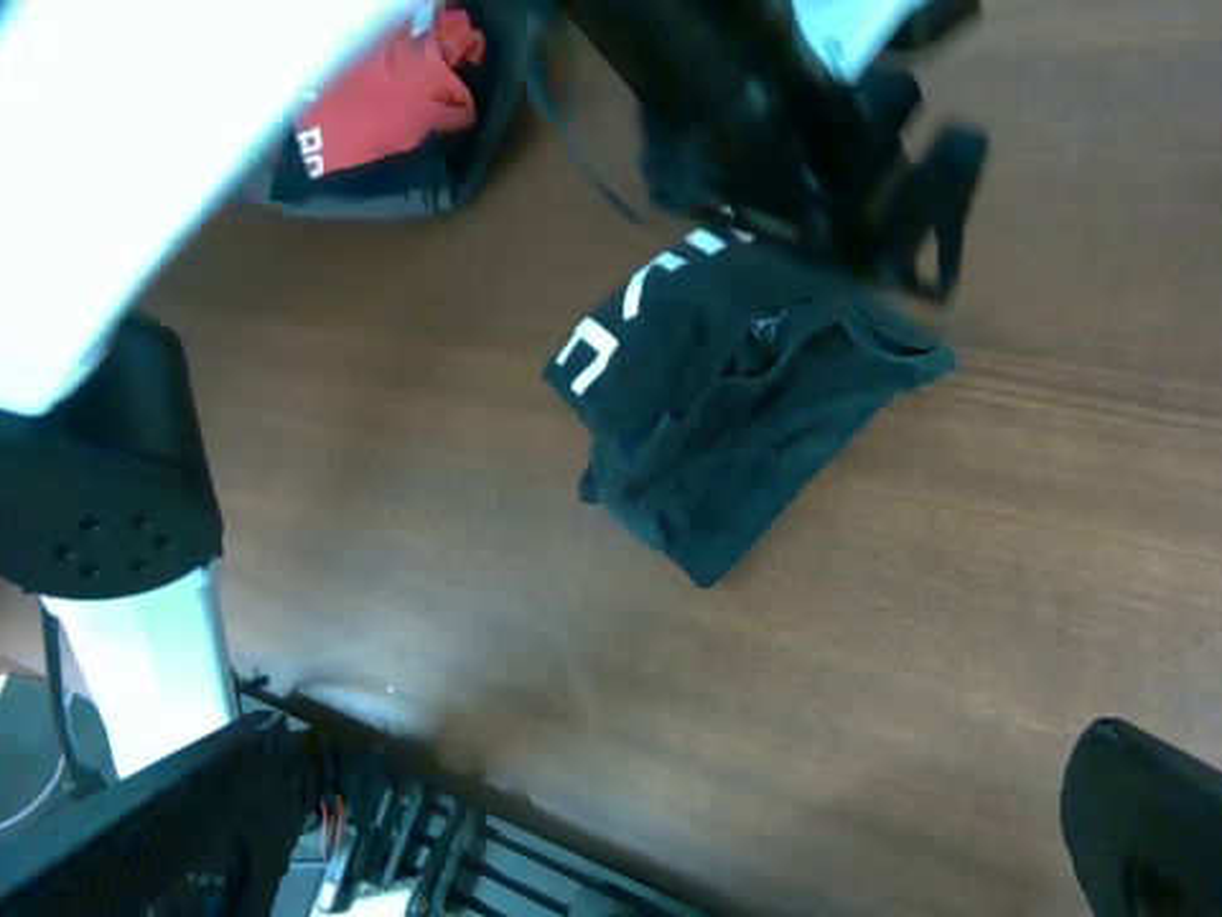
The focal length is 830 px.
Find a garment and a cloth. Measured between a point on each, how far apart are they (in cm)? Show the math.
Garment: pixel (737, 360), depth ≈ 51.8 cm
Cloth: pixel (398, 100), depth ≈ 72.7 cm
Offset in the image plane ≈ 38.2 cm
Depth offset = 72.7 - 51.8 = 20.9 cm
Total distance = √(offset in the image plane² + depth offset²) = √(38.2² + 20.9²) = 43.5 cm
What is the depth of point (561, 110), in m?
0.76
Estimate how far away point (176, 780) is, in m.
0.07
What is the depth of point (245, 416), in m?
0.78
